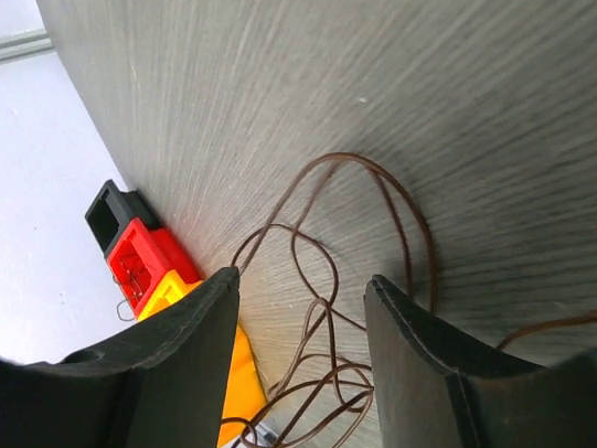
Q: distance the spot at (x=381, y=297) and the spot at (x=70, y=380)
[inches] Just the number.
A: 3.5
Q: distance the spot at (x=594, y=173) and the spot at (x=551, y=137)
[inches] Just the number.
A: 0.4
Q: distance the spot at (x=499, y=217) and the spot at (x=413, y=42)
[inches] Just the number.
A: 1.7
